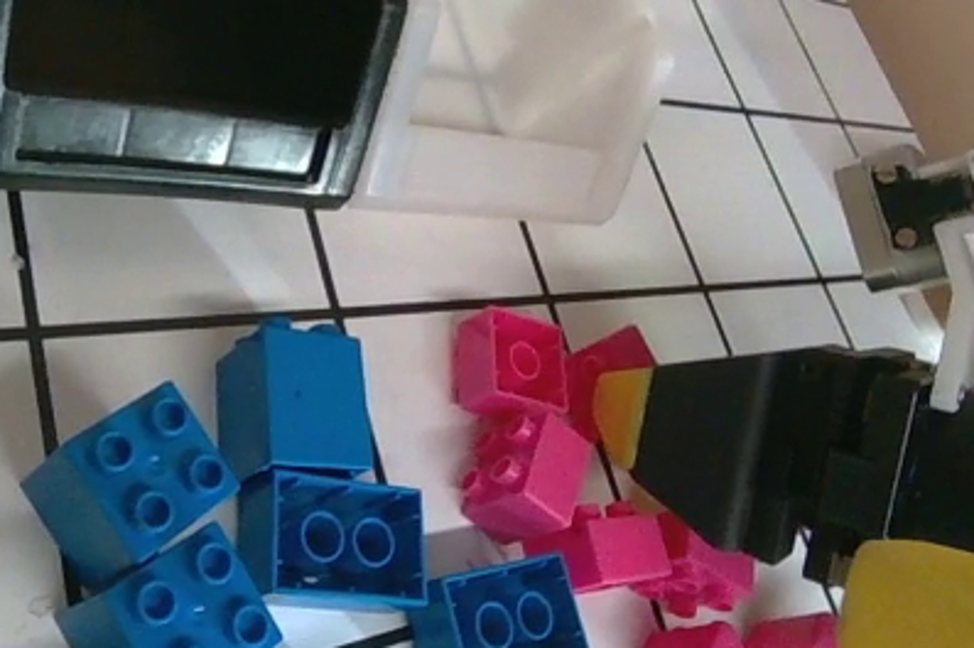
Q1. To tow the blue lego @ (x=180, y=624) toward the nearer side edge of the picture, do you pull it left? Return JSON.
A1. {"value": "yes"}

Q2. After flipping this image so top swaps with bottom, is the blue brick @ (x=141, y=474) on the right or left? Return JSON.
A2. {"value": "left"}

